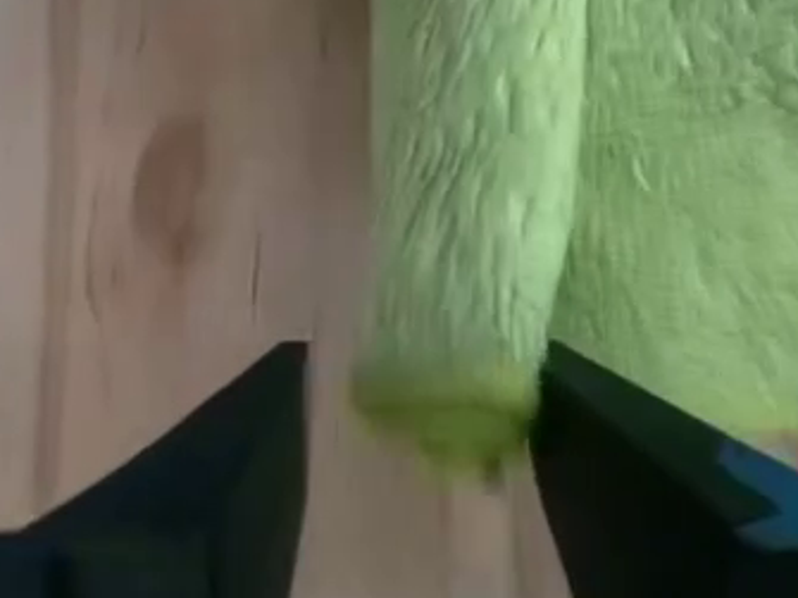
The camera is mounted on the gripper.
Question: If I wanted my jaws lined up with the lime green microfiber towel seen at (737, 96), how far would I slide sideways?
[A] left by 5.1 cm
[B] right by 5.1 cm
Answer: B

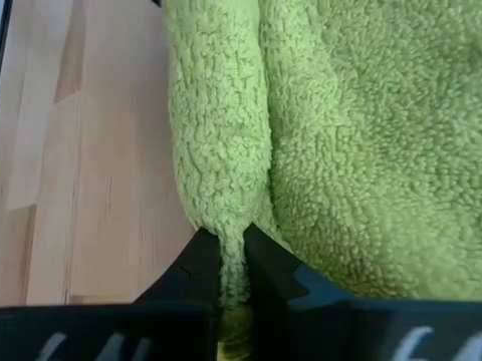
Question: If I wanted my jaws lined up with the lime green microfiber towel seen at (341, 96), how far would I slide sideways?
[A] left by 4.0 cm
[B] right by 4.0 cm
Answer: B

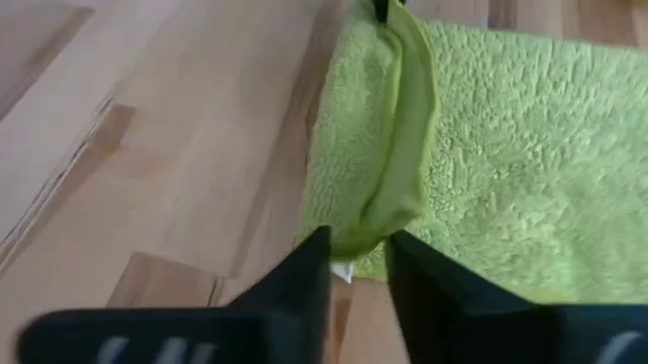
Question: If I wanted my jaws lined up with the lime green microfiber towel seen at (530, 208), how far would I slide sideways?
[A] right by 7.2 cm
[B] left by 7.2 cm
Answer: A

